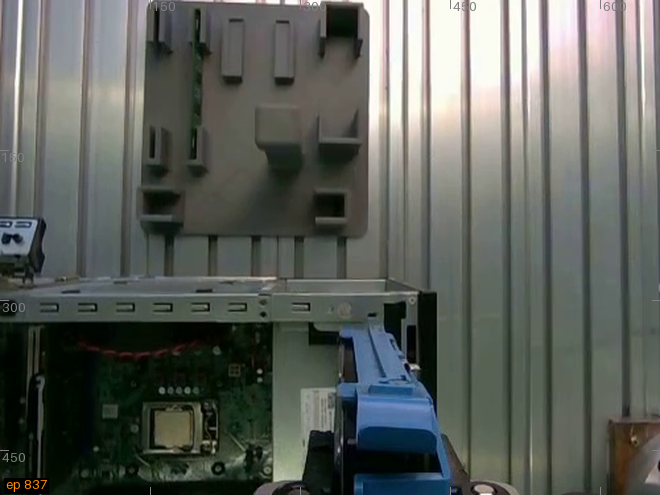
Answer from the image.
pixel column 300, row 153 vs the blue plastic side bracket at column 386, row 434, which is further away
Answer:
Pixel column 300, row 153, by depth.
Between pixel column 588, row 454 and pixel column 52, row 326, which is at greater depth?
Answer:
Pixel column 588, row 454 is the more distant one.
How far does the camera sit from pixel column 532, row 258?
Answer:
Its depth is about 19.5 in.
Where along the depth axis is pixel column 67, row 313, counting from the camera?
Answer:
About 12.3 in.
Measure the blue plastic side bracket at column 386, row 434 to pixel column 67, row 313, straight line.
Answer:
Roughly 10.3 in in a straight line.
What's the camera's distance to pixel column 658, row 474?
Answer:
17.9 in from the camera.
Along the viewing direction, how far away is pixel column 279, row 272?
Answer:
It's 19.1 in away.
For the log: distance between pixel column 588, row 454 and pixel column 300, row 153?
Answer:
The distance is about 15.6 in.
